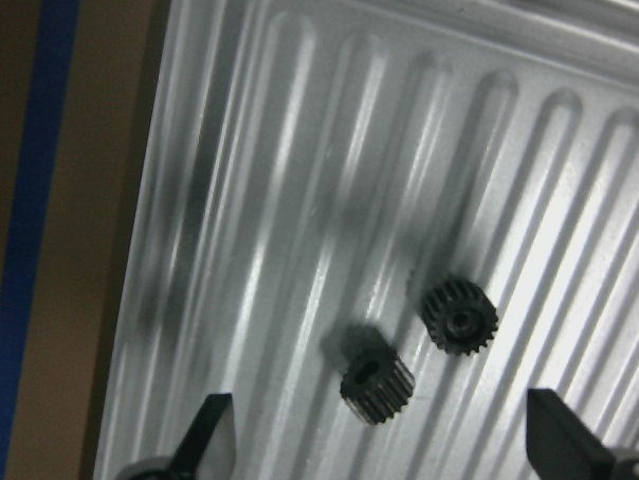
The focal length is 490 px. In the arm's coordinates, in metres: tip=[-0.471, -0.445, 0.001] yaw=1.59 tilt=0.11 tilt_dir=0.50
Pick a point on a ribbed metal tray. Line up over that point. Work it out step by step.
Ribbed metal tray: pixel (266, 183)
Going straight down, the gripper lands at: (376, 403)
Error right in the image ≈ -0.033 m
Error up in the image ≈ 0.073 m
Image right, in the arm's axes = (cos(yaw), sin(yaw)) = (cos(1.59), sin(1.59)) = (-0.019, 1.000)
Image up, in the arm's axes = (-sin(yaw), cos(yaw)) = (-1.000, -0.019)
Move = error right · image right + error up · image up = -0.033 · (-0.019, 1.000) + 0.073 · (-1.000, -0.019) = (-0.072, -0.034) m
New position = tip + move = (-0.471, -0.445) + (-0.072, -0.034) = (-0.543, -0.479) m
Length of the move = √((-0.072)² + (-0.034)²) = 0.080 m
Already lined up (within 0.02 m)? 0.080 ≥ 0.02, so no
